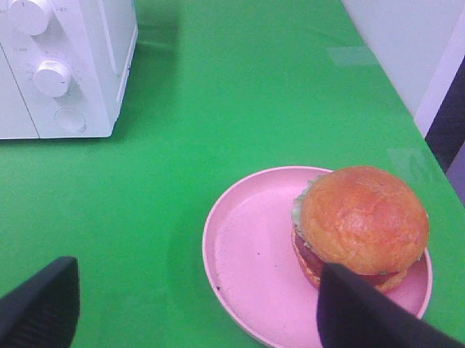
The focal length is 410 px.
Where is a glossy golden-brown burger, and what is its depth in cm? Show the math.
Pixel: (360, 223)
Edge pixels: (294, 229), (428, 229)
Span in the image = 428 - 294 = 134 px
Physical span: about 10.2 cm
Depth = focal length * physical span / span in the image = 410 * 10.2 / 134 = 31.2 cm
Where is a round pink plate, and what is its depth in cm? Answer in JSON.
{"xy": [256, 262], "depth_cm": 39.4}
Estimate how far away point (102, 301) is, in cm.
37.7
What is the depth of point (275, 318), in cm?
35.7
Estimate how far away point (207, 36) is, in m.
0.702
